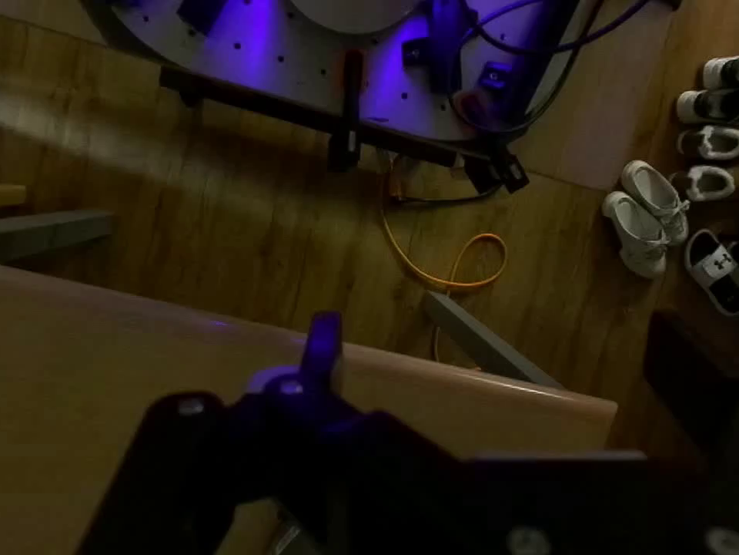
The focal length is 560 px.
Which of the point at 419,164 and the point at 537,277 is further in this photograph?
the point at 537,277

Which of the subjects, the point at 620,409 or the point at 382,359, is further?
the point at 620,409

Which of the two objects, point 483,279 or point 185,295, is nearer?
point 185,295

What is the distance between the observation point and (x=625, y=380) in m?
1.584

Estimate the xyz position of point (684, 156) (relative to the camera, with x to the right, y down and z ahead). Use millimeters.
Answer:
(848, -324, 1487)

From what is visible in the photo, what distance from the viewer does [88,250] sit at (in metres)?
1.341

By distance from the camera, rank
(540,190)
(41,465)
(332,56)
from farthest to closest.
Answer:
(540,190) > (41,465) > (332,56)

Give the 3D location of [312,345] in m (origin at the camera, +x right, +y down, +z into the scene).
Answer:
(-0.013, 0.016, 0.134)

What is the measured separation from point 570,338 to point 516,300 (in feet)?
0.656

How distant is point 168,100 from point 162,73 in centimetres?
10.2

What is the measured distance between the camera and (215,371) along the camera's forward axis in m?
0.626

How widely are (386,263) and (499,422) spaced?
79.0 cm

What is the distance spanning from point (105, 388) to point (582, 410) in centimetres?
55.1

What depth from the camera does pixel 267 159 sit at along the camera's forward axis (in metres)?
1.355

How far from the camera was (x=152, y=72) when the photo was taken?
1.304 metres

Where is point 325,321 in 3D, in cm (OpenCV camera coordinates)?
(-1.1, 1.2, 14.8)

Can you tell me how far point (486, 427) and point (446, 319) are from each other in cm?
61.8

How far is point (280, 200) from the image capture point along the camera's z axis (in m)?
1.372

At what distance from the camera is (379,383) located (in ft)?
2.128

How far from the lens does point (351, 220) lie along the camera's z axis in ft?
4.586

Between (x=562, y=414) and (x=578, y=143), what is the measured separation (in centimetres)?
32.5

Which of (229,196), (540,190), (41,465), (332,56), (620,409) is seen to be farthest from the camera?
(620,409)

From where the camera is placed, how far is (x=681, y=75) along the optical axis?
57.69 inches
